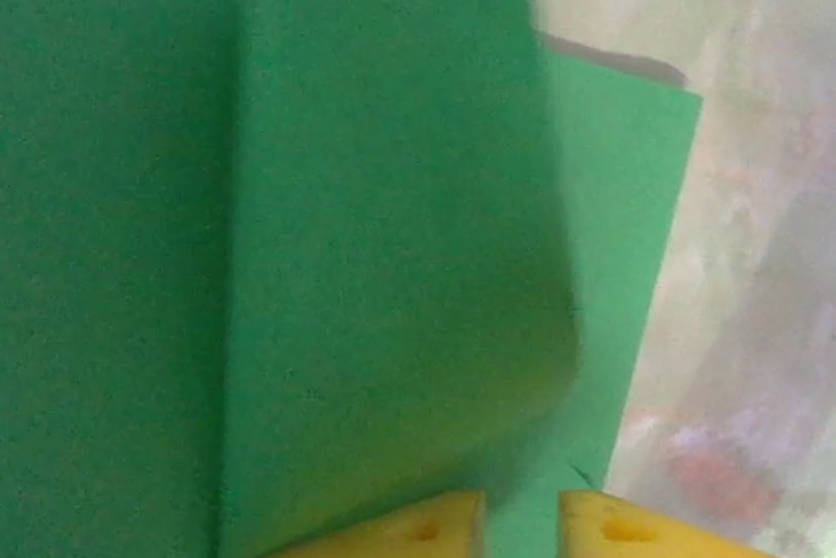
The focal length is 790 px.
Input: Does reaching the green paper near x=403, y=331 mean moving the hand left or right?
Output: Left.
